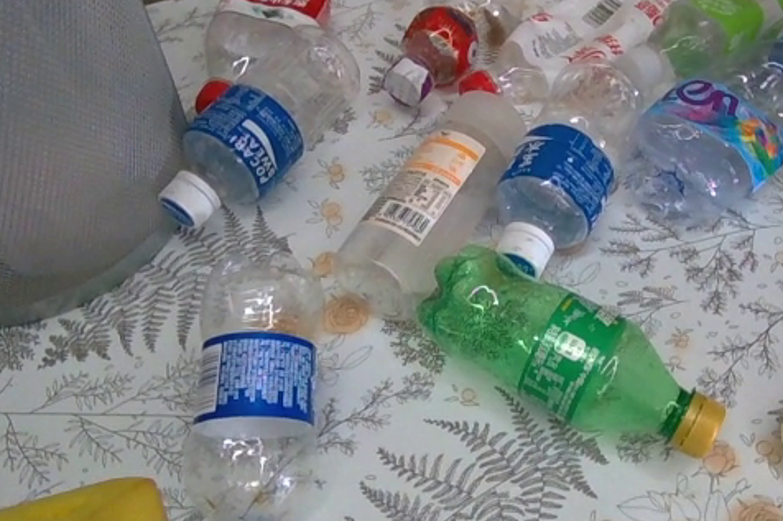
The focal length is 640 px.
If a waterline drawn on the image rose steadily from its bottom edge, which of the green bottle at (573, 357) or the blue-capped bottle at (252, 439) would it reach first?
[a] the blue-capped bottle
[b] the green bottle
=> a
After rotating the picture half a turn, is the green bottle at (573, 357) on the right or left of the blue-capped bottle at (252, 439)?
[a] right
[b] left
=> b
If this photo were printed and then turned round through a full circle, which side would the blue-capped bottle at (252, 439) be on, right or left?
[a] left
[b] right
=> a
